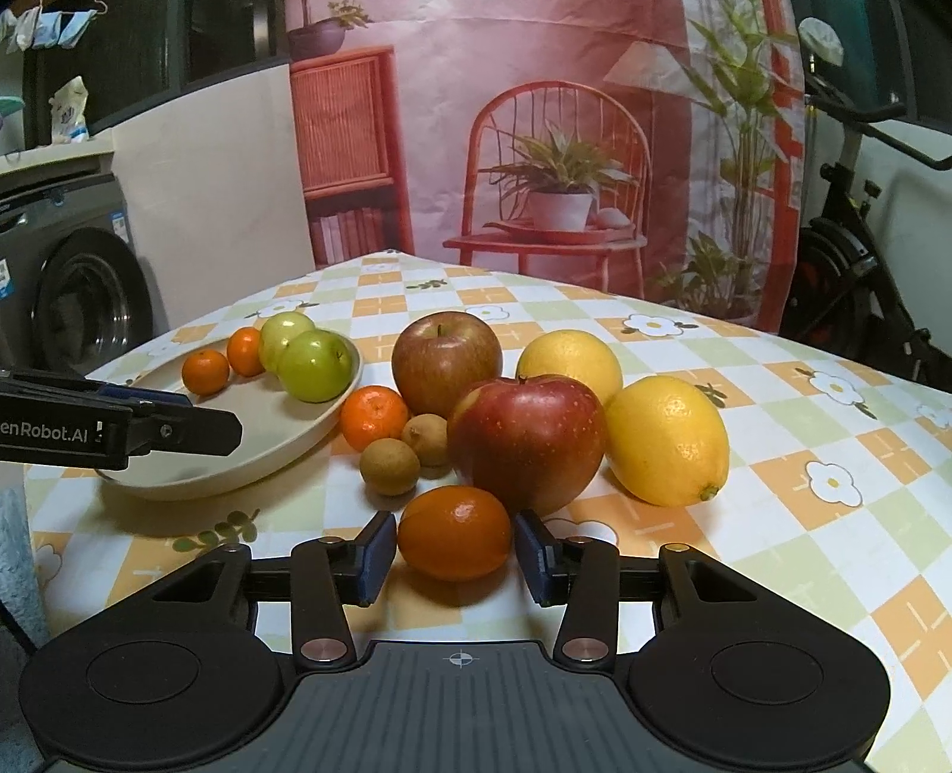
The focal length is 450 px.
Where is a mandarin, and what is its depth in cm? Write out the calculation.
Pixel: (373, 417)
Edge pixels: (339, 427), (405, 404)
Apparent size = √((405 − 339)² + (427 − 404)²) = 70 px
True size ≈ 3.6 cm
Distance = focal length × true size / apparent size = 450 × 3.6 / 70 = 23.1 cm
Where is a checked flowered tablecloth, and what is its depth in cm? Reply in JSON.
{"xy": [804, 536], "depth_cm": 15.6}
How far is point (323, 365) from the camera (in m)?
0.255
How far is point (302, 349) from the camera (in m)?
0.256
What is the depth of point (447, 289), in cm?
47.9
